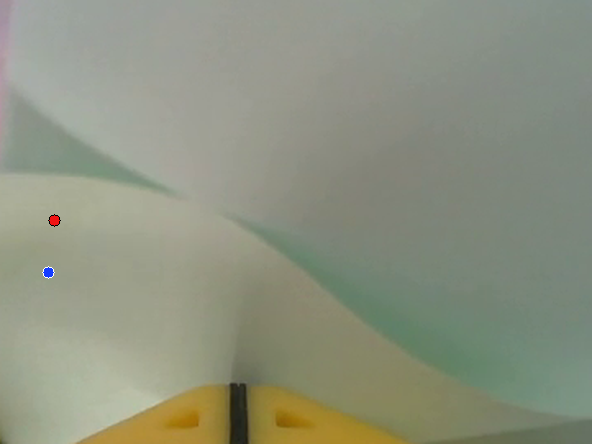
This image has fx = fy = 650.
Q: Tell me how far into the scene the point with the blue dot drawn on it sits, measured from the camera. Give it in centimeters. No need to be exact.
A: The depth is 10 centimetres.
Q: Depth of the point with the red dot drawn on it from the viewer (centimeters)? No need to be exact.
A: I'd say 10 centimetres.
